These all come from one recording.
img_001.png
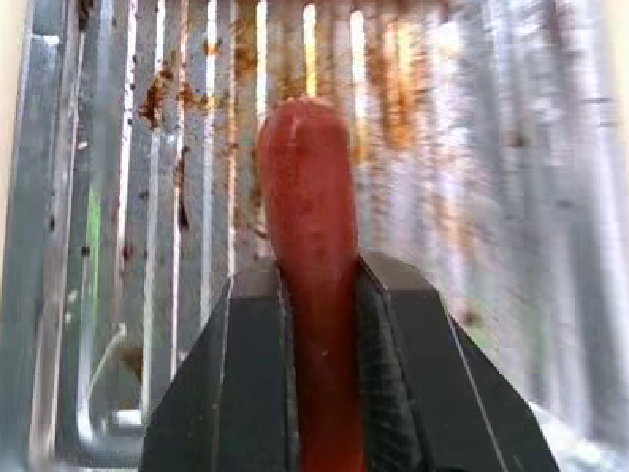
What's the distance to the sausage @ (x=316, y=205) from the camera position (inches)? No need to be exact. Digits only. 3
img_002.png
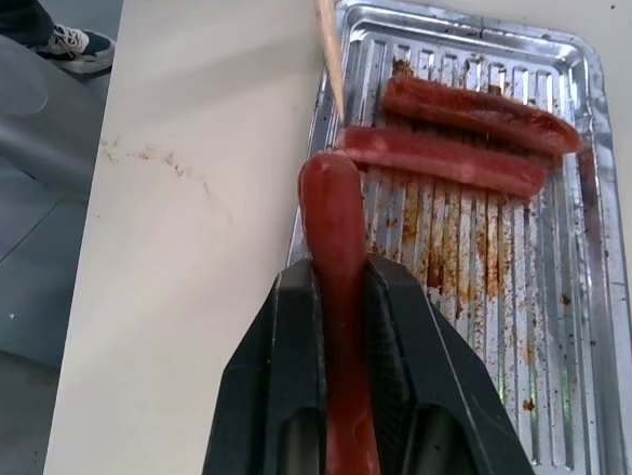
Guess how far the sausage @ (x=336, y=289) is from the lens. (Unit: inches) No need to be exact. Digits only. 3
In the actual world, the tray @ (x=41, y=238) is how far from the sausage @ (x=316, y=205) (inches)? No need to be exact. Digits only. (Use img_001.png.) 3
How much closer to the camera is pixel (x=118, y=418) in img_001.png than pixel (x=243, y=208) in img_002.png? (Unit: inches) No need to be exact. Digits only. 2
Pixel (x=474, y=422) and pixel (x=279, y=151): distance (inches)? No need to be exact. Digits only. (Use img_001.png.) 2
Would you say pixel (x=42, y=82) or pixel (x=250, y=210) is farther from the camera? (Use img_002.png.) pixel (x=42, y=82)
